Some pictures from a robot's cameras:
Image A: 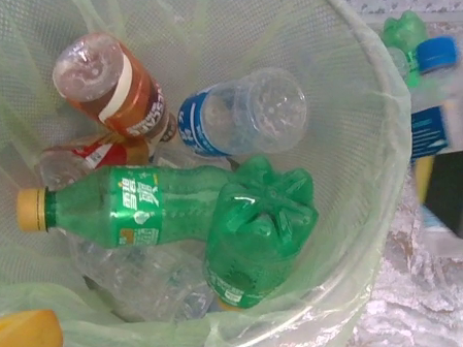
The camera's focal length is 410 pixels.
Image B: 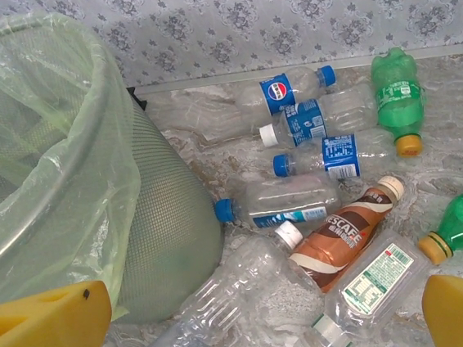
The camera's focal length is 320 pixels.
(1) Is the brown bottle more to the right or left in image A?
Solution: Left
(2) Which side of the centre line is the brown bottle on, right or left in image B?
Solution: Right
